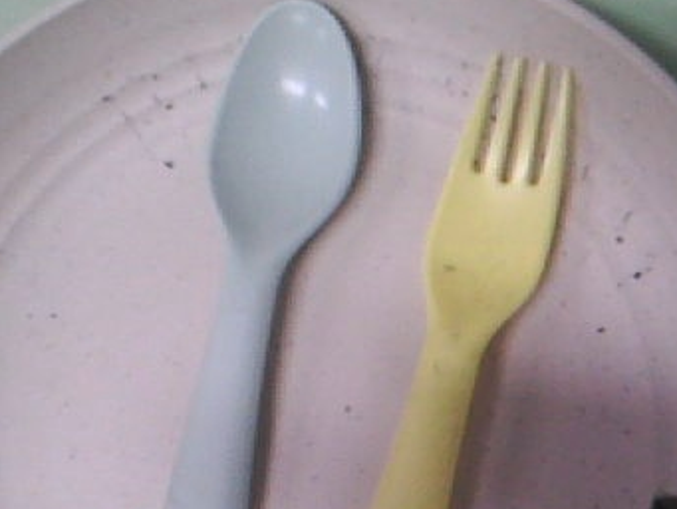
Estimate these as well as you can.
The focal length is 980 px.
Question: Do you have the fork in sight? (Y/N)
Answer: Y

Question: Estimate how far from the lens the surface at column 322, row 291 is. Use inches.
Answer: 8.2 inches

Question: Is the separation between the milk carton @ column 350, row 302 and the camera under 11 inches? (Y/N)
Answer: can't see any milk carton

